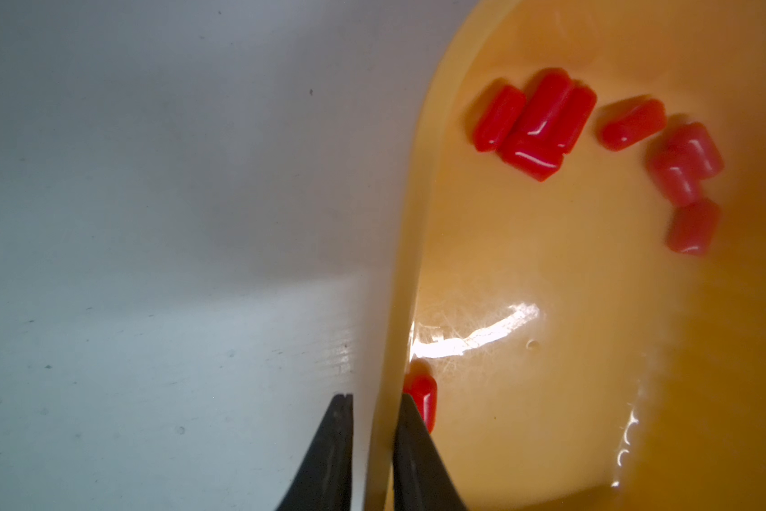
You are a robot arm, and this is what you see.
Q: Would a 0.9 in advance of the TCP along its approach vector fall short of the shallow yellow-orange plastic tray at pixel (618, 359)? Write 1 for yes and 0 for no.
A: 1
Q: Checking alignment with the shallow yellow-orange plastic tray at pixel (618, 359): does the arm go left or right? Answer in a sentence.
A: Measured against the claw, the shallow yellow-orange plastic tray at pixel (618, 359) lies right.
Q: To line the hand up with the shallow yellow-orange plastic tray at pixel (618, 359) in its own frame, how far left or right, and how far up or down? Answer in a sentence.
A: The in-plane displacement from the gripper axis to the shallow yellow-orange plastic tray at pixel (618, 359) amounts to 4.7 in to the right and 1.2 in down.
